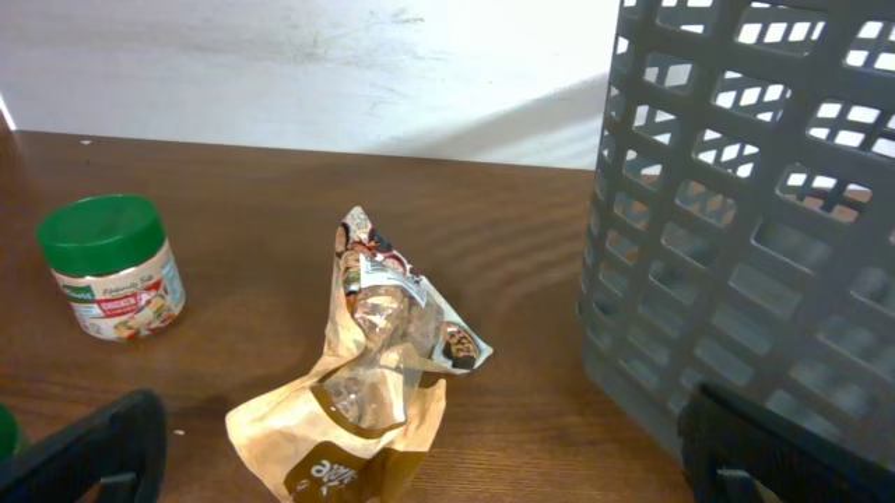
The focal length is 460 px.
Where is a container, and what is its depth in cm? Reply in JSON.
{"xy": [101, 235], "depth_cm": 27.6}
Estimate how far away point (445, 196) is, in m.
0.54
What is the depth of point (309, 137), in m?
0.61
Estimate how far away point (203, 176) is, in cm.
53.0
